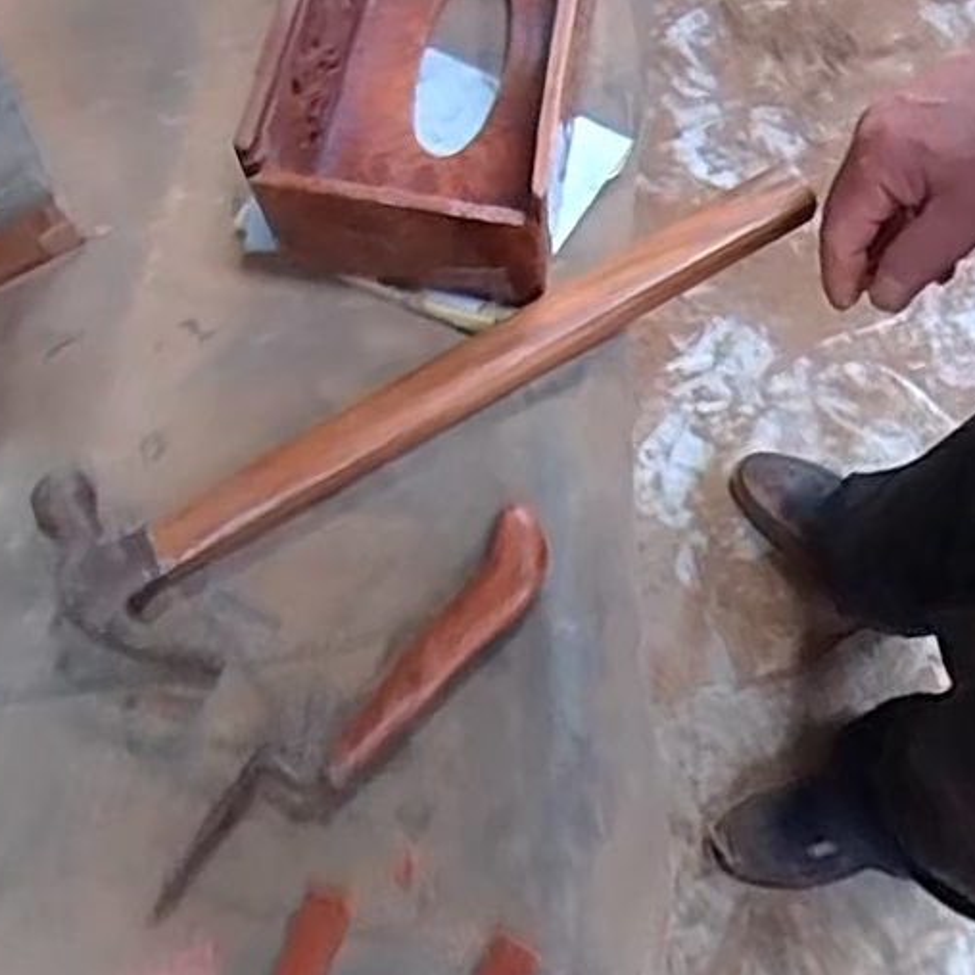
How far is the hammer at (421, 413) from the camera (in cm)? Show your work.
Edge pixels: (37, 526), (815, 206)
Actual size across the line of sight ≈ 36.8 cm
Size in the image = sqrt((815 - 37)^2 + (526 - 206)^2) = 841 px
Focal length ≈ 1130 px
Distance from the camera = focal length * actual size / size in the image = 1130 * 36.8 / 841 = 49.4 cm
